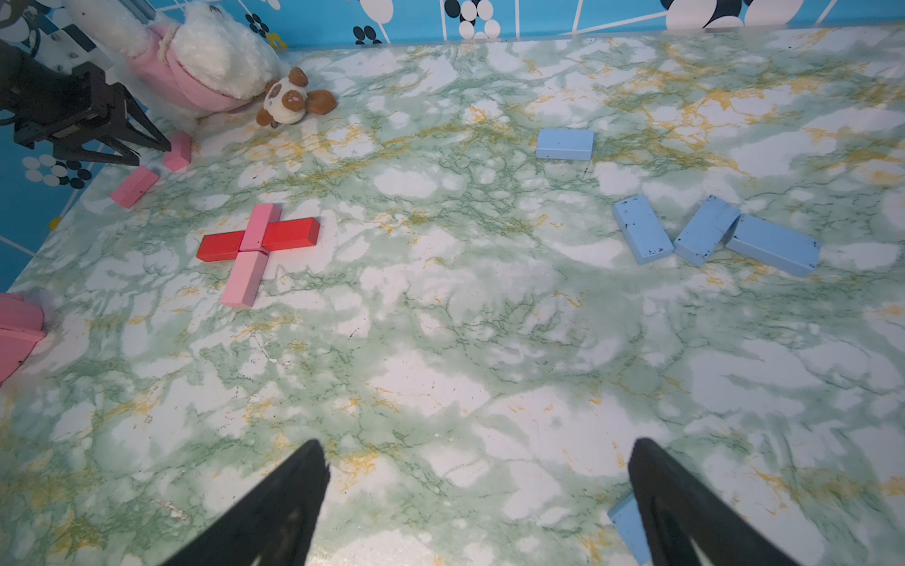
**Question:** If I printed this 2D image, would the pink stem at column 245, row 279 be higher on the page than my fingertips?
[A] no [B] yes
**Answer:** B

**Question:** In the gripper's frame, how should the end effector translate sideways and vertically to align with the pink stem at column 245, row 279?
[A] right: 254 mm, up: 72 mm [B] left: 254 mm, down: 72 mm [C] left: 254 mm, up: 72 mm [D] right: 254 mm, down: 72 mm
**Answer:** B

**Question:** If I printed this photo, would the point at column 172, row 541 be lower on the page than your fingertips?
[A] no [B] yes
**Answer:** B

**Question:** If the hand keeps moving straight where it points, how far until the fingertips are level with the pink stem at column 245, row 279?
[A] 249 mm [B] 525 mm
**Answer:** A

